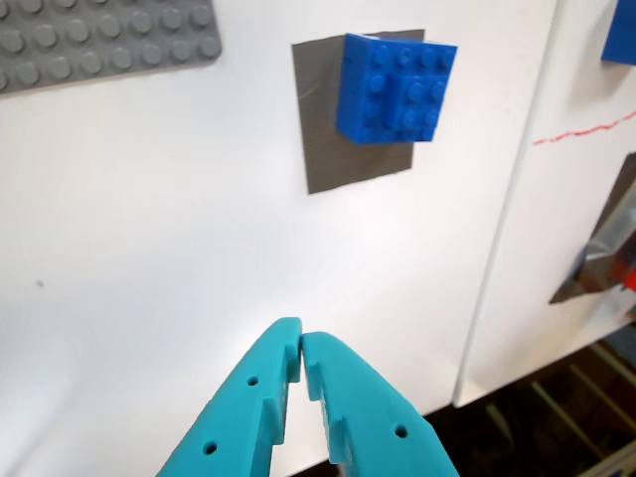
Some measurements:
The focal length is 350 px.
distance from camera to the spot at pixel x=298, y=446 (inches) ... 10.3
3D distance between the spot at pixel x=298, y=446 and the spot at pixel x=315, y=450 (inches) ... 0.9
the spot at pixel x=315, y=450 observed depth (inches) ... 10.9
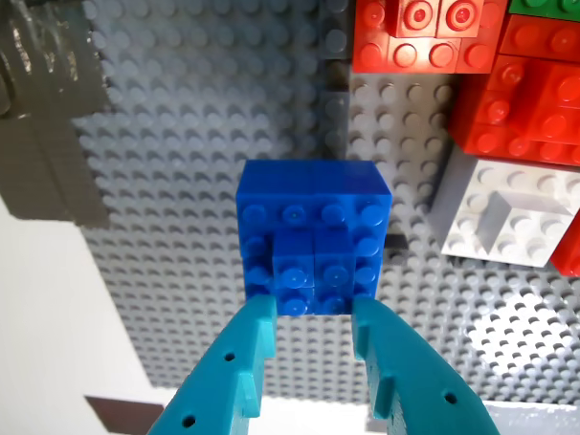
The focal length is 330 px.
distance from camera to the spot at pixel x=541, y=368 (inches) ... 5.8
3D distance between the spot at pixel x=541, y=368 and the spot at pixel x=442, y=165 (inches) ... 4.5
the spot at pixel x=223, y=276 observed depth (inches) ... 5.5
